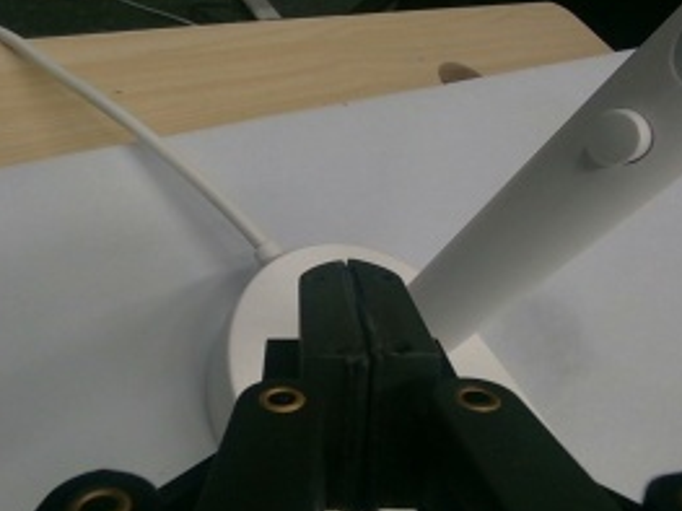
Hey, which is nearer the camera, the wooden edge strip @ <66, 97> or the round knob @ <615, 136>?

round knob

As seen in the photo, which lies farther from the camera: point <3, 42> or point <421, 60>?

point <421, 60>

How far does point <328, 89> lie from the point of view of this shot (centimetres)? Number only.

34.9

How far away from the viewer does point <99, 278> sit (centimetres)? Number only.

19.8

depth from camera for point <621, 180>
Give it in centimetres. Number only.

10.5

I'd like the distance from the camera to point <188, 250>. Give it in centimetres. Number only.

22.0

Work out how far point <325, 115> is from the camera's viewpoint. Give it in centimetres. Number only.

30.2

